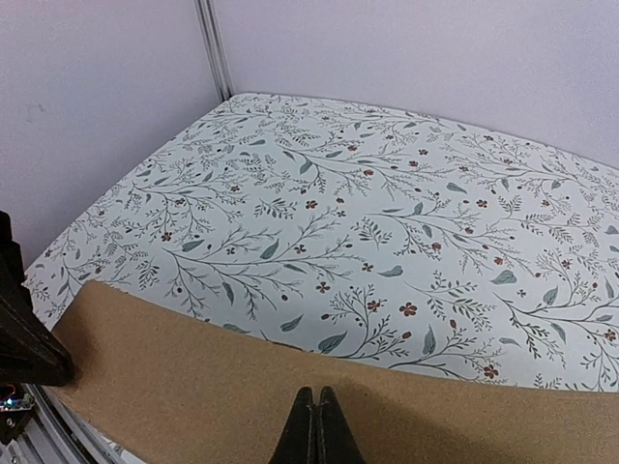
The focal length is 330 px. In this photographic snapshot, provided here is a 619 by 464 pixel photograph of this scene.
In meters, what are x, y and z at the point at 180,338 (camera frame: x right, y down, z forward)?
(-0.051, 0.043, 0.119)

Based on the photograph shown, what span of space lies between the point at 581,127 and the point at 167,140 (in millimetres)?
869

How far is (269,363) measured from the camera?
110 mm

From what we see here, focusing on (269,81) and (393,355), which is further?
(269,81)

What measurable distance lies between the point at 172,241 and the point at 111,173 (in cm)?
31.1

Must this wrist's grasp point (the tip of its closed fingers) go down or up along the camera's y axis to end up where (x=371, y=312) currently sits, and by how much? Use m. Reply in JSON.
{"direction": "down", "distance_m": 0.030}

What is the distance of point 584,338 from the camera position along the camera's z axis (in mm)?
251

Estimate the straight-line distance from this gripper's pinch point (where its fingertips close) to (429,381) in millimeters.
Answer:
39

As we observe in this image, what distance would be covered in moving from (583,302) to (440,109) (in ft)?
1.44

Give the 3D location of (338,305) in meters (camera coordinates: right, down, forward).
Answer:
(0.028, 0.077, 0.330)

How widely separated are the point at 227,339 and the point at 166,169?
20.71 inches

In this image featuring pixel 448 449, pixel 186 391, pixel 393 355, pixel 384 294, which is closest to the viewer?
pixel 448 449

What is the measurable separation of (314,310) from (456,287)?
0.503 ft

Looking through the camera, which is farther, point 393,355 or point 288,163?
point 288,163

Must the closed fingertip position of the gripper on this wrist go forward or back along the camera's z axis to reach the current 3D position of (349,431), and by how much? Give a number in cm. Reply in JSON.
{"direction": "back", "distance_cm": 2.6}

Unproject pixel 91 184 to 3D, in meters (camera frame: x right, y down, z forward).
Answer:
(-0.440, -0.092, 0.557)

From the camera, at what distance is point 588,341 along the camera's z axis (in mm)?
248

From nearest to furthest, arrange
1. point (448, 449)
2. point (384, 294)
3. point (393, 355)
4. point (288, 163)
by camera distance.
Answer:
point (448, 449), point (393, 355), point (384, 294), point (288, 163)

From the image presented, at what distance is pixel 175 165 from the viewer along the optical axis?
570mm

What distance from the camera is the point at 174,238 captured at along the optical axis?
430 mm

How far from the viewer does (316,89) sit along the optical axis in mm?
691

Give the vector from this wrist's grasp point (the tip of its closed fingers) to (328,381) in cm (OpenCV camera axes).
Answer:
(0.5, -0.2, 1.0)

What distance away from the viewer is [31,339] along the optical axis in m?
0.10

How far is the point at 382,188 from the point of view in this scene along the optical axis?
0.45 metres

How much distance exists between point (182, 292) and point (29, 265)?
38.9cm

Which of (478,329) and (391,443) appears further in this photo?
(478,329)

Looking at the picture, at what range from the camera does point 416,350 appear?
11.18 inches
